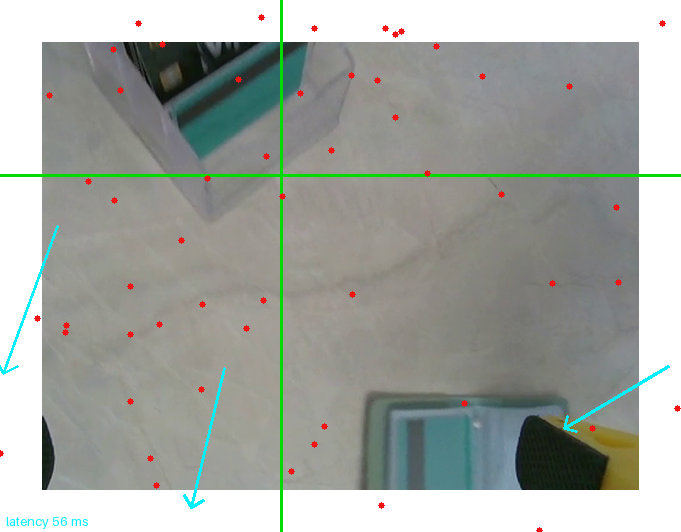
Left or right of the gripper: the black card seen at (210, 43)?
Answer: Left.
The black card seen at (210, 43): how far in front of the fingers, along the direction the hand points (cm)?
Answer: About 17.8 centimeters.
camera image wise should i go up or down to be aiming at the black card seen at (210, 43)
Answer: Up.
